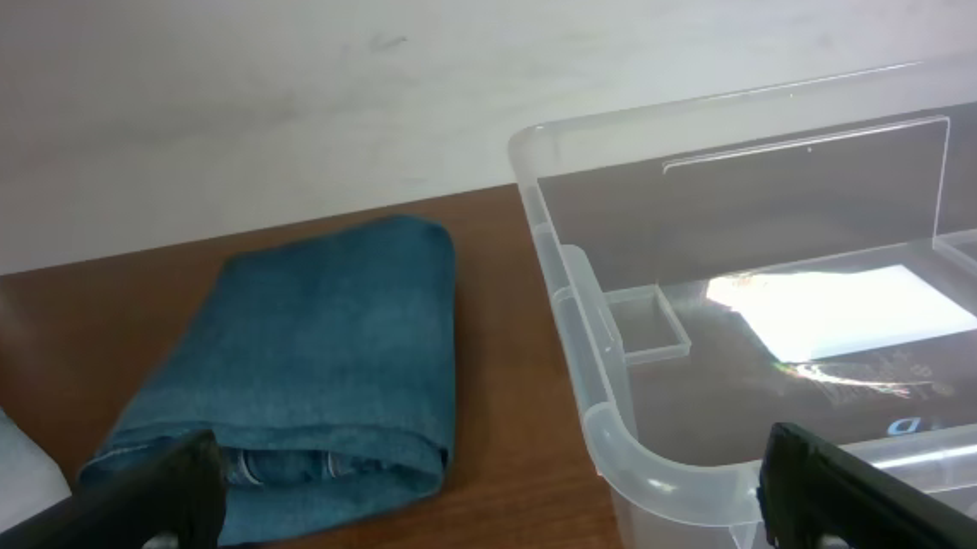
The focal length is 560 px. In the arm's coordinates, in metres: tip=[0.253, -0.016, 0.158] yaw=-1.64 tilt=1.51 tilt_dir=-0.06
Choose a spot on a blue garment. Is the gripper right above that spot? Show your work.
Blue garment: at (308, 370)
Spot straight below the gripper: below the picture
Error right in the picture ~ -0.127 m
Error up in the picture ~ 0.177 m
Picture right, in the arm's axes = (cos(yaw), sin(yaw)) = (cos(-1.64), sin(-1.64)) = (-0.069, -0.998)
Picture up, in the arm's axes = (-sin(yaw), cos(yaw)) = (0.998, -0.069)
Move = error right * picture right + error up * picture up = -0.127 * (-0.069, -0.998) + 0.177 * (0.998, -0.069) = (0.185, 0.115) m
Target = tip + move = (0.253, -0.016) + (0.185, 0.115) = (0.438, 0.099) m
Length of the move = sqrt(0.185**2 + 0.115**2) = 0.218 m
Lined up (within 0.02 m)? 0.218 >= 0.02, so no
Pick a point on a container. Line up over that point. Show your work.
Container: at (787, 230)
Spot straight below the gripper: below the picture
Error right in the picture ~ 0.189 m
Error up in the picture ~ 0.286 m
Picture right, in the arm's axes = (cos(yaw), sin(yaw)) = (cos(-1.64), sin(-1.64)) = (-0.069, -0.998)
Picture up, in the arm's axes = (-sin(yaw), cos(yaw)) = (0.998, -0.069)
Move = error right * picture right + error up * picture up = 0.189 * (-0.069, -0.998) + 0.286 * (0.998, -0.069) = (0.272, -0.208) m
Target = tip + move = (0.253, -0.016) + (0.272, -0.208) = (0.525, -0.224) m
Length of the move = sqrt(0.272**2 + (-0.208)**2) = 0.342 m
Lined up before moving (within 0.02 m)? 0.342 >= 0.02, so no
